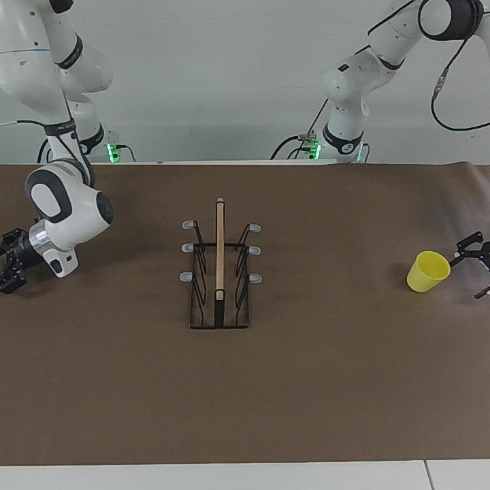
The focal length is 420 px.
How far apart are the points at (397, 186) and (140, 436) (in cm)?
94.7
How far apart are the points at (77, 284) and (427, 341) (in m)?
0.813
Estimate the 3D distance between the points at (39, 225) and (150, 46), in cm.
101.2
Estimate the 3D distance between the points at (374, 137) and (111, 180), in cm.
136.6
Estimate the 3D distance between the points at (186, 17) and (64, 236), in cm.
104.1
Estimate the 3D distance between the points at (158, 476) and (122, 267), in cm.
47.1
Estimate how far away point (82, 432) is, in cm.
81.1
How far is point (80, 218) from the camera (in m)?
0.849
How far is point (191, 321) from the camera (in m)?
0.946
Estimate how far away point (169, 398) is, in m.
0.852
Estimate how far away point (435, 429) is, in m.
0.822
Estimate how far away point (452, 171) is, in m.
1.247
